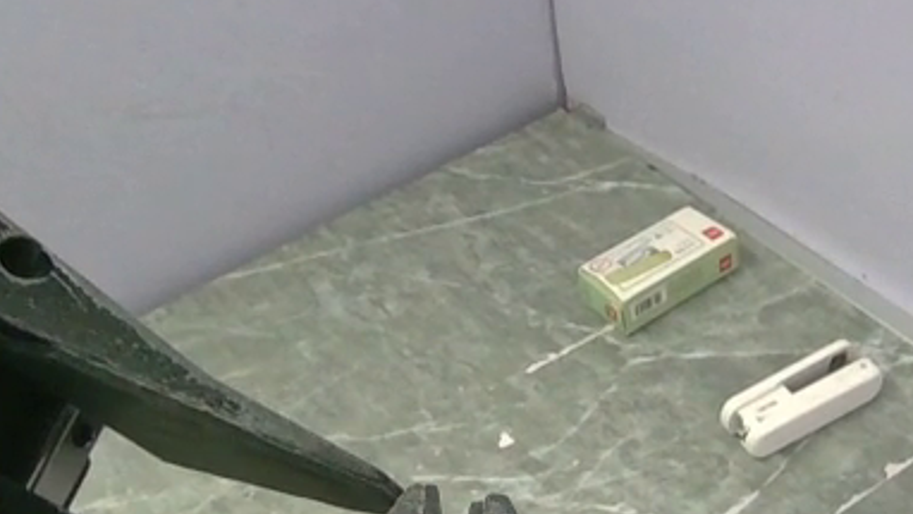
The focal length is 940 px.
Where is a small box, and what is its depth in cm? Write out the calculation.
Pixel: (653, 271)
Opposite edges: (591, 308), (728, 230)
Size in pixels = sqrt((728 - 591)**2 + (308 - 230)**2) = 158 px
Actual size ~ 11.9 cm
Depth = focal length * actual size / size in pixels = 940 * 11.9 / 158 = 70.8 cm
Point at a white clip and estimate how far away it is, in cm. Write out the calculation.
Pixel: (828, 383)
Opposite edges: (734, 435), (870, 361)
Size in pixels = sqrt((870 - 734)**2 + (435 - 361)**2) = 155 px
Actual size ~ 10.4 cm
Depth = focal length * actual size / size in pixels = 940 * 10.4 / 155 = 63.1 cm
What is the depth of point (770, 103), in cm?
70.7
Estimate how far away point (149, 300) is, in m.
0.835
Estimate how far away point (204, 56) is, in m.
0.741
